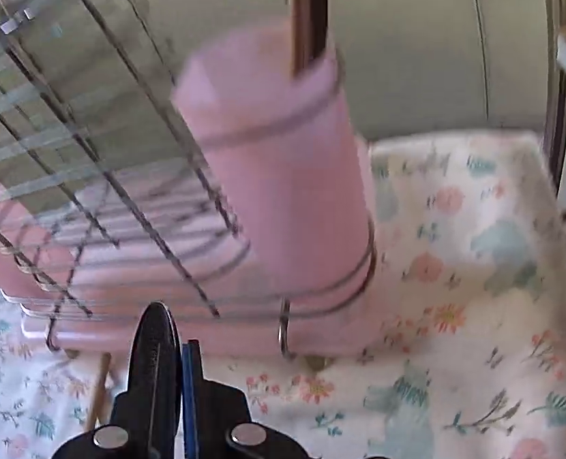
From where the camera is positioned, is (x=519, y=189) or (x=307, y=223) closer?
(x=307, y=223)

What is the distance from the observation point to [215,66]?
0.431ft

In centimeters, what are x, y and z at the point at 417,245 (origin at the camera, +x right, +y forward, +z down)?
(8.8, 26.4, 0.9)

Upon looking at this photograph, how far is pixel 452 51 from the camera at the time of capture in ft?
2.897

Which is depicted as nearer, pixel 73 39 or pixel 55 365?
pixel 55 365

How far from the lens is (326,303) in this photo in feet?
0.662

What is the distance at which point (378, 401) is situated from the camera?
207 millimetres

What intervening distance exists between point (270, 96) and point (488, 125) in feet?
3.572

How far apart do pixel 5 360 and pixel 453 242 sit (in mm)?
362

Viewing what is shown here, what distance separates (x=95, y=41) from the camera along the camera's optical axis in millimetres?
956

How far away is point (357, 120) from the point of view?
1.075 m

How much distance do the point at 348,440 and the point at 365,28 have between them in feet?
2.964

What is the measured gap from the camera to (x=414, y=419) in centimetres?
19.4

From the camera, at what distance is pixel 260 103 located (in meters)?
0.122

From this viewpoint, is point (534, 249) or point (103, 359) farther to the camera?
point (103, 359)

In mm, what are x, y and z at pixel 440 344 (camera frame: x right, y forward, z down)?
(89, 214, 60)

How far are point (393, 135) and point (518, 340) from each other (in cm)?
96.8
